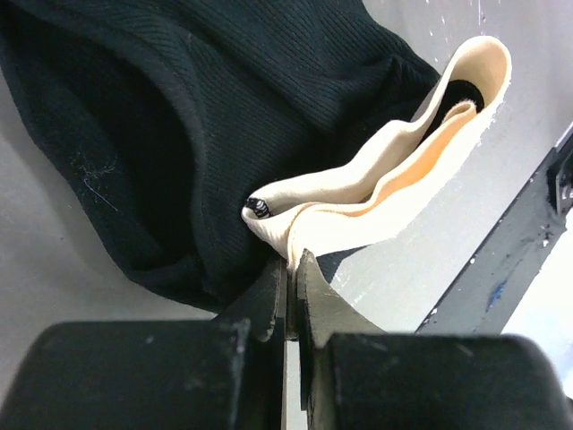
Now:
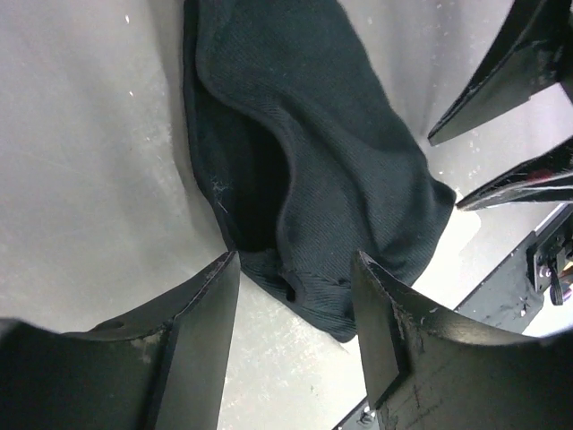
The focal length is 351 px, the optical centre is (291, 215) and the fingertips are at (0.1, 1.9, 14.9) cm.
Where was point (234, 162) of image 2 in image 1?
[115, 130]
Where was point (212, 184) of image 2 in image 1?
[75, 167]
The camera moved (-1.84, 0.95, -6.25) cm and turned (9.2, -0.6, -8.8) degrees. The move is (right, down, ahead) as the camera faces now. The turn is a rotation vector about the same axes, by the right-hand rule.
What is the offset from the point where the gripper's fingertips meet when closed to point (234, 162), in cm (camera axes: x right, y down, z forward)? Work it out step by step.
In image 1: (115, 130)
Lens distortion: small
Corrected for the turn = (115, 130) rotated by (-9.2, 0.6, 8.8) degrees = (135, 164)
Parallax in x = 135 - 234 = -99 px
Pixels from centre = 135 - 291 = -156 px
Depth = (focal length * move right - pixels from centre * move ahead) / parallax = (351 * (-1.84) - (-156) * (-6.25)) / (-99) = (-645.84 - 975) / (-99) = -1620.84 / (-99) = 16.4 cm
Right of the camera = (x - centre x) * depth / focal length = (234 - 291) * 16.4 / 351 = -2.7 cm
Down from the camera = (y - centre y) * depth / focal length = (162 - 215) * 16.4 / 351 = -2.5 cm
Offset = (right, down, depth) - fingertips = (-2.7, -2.5, 16.4) - (0.1, 1.9, 14.9) = (-2.8, -4.4, 1.5) cm
Would the fingertips close on that exact spot? no
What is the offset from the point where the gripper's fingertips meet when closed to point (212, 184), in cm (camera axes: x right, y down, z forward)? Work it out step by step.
In image 1: (75, 167)
Lens distortion: small
Corrected for the turn = (75, 167) rotated by (-9.2, 0.6, 8.8) degrees = (89, 192)
Parallax in x = 89 - 212 = -123 px
Pixels from centre = 89 - 291 = -202 px
Depth = (focal length * move right - pixels from centre * move ahead) / parallax = (351 * (-1.84) - (-202) * (-6.25)) / (-123) = (-645.84 - 1262.5) / (-123) = -1908.34 / (-123) = 15.5 cm
Right of the camera = (x - centre x) * depth / focal length = (212 - 291) * 15.5 / 351 = -3.5 cm
Down from the camera = (y - centre y) * depth / focal length = (184 - 215) * 15.5 / 351 = -1.4 cm
Offset = (right, down, depth) - fingertips = (-3.5, -1.4, 15.5) - (0.1, 1.9, 14.9) = (-3.6, -3.3, 0.6) cm
Would the fingertips close on that exact spot? no
